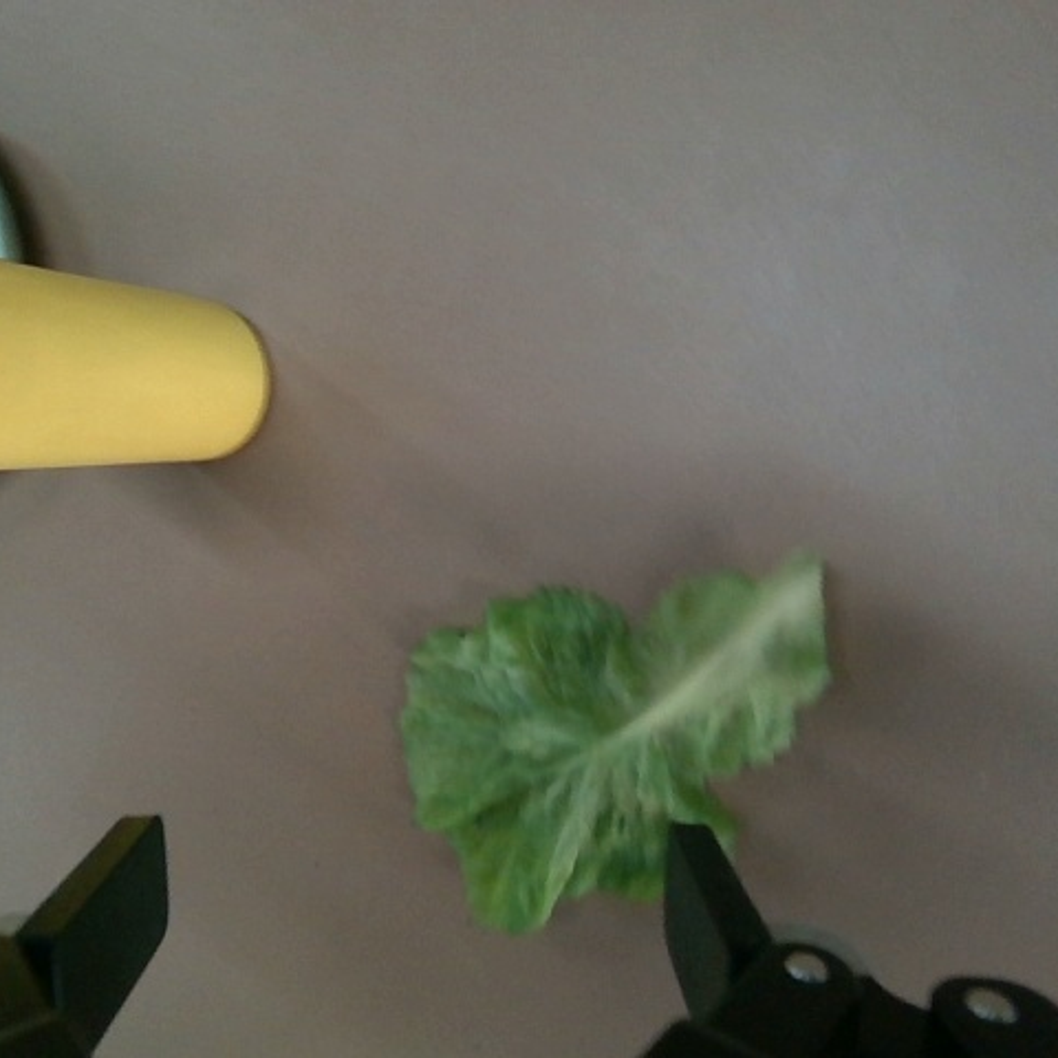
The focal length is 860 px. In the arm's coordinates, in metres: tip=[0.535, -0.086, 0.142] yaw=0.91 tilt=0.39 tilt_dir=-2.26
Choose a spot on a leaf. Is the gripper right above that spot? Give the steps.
Leaf: pixel (569, 732)
Spot straight below the gripper: (595, 668)
Offset right in the picture ~ -0.006 m
Offset up in the picture ~ -0.020 m
Picture right, in the arm's axes = (cos(yaw), sin(yaw)) = (cos(0.91), sin(0.91)) = (0.614, 0.790)
Picture up, in the arm's axes = (-sin(yaw), cos(yaw)) = (-0.790, 0.614)
Move = offset right * picture right + offset up * picture up = -0.006 * (0.614, 0.790) + (-0.020) * (-0.790, 0.614) = (0.012, -0.017) m
New position = tip + move = (0.535, -0.086) + (0.012, -0.017) = (0.547, -0.103) m
Distance to move = sqrt(0.012**2 + (-0.017)**2) = 0.021 m
Lined up (within 0.02 m)? 0.021 >= 0.02, so no
